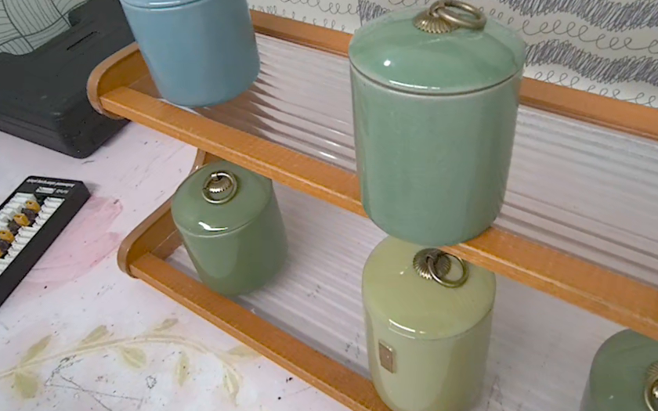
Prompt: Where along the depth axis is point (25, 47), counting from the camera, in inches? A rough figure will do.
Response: About 29 in.

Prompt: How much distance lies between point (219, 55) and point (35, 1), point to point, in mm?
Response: They're about 522 mm apart.

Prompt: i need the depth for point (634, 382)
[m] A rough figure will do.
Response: I'd estimate 0.25 m.

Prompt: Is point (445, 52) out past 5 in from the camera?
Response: yes

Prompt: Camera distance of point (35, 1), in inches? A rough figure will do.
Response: Maybe 29 in.

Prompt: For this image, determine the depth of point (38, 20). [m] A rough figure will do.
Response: Somewhere near 0.75 m.

